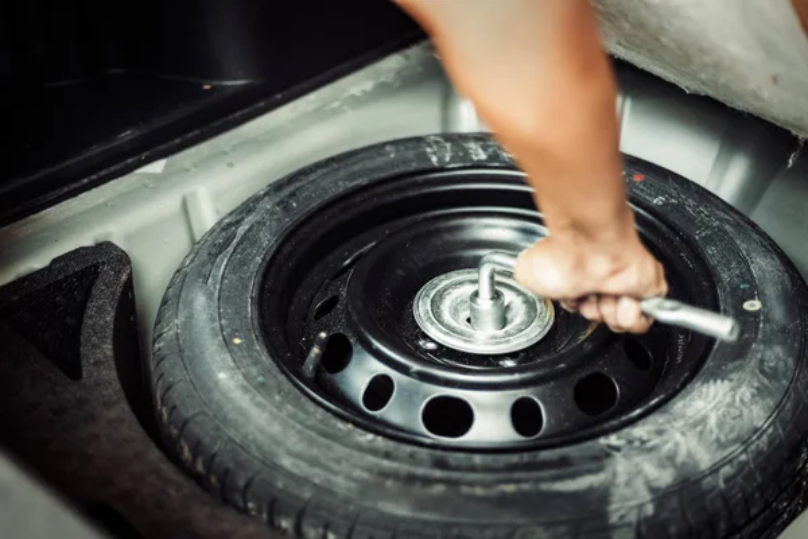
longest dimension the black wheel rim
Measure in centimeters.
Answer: 39
